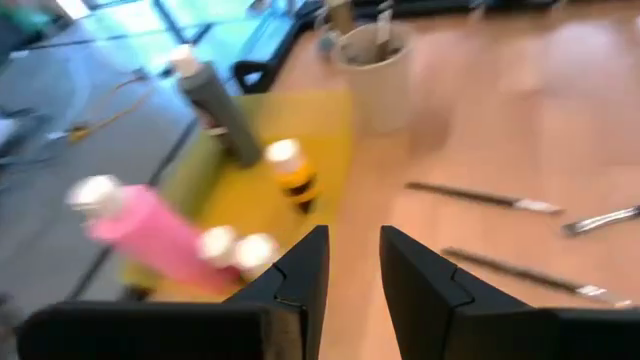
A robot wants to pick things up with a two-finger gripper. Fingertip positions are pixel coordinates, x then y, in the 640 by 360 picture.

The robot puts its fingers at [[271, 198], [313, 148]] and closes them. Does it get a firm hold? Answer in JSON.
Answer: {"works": true}

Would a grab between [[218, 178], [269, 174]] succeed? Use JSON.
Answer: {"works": false, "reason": "misses"}

